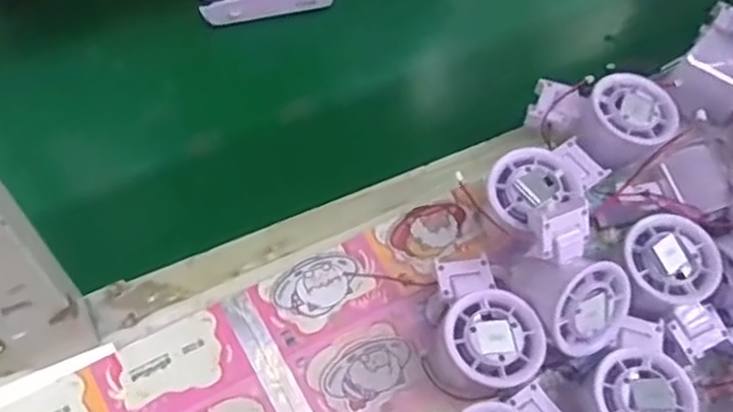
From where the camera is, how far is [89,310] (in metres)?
0.423

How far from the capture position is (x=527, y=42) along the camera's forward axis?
5.396 ft

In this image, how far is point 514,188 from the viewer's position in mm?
448

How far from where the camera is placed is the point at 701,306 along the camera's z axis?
0.448 m

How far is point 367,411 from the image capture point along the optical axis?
1.372ft

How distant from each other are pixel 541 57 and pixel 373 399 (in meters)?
1.363

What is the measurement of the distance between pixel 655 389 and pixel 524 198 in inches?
5.30

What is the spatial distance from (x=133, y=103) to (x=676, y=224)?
1.346 feet

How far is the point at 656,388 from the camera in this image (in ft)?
1.321

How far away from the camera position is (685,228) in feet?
1.479

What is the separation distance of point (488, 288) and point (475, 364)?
5.8 centimetres

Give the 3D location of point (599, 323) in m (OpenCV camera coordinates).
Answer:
(0.137, 0.072, 0.420)

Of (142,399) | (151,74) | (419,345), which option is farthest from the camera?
(151,74)

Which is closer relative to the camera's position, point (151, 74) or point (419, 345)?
point (419, 345)

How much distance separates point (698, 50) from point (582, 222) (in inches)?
7.16

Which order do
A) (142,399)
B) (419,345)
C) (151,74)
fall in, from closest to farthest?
(142,399), (419,345), (151,74)

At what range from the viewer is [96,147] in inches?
22.14

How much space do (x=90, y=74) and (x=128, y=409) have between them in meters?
0.286

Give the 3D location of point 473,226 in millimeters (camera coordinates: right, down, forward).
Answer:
(72, 16, 487)

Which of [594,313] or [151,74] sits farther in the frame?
[151,74]

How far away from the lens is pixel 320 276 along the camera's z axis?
1.484ft

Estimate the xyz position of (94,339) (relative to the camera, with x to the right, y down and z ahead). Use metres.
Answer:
(-0.173, 0.085, 0.405)
